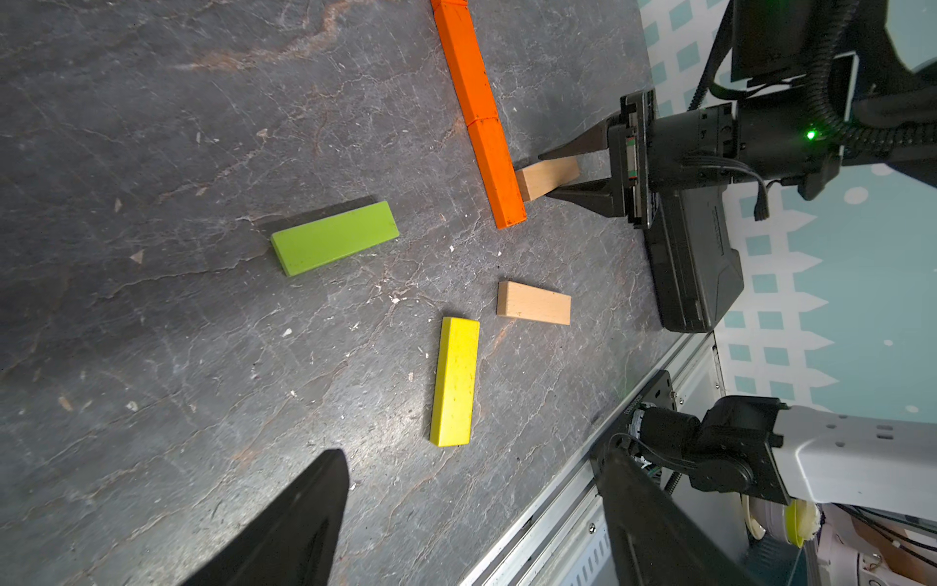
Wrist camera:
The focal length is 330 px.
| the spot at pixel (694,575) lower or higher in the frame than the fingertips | lower |
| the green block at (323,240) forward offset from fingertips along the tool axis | 12.7 cm |
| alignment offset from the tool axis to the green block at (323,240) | 9.1 cm to the left, then 2.0 cm up |
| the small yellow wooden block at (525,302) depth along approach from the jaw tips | 20.0 cm |
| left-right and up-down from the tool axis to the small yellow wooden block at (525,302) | 4.9 cm to the right, then 6.1 cm down |
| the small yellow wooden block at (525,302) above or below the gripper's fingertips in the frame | above |
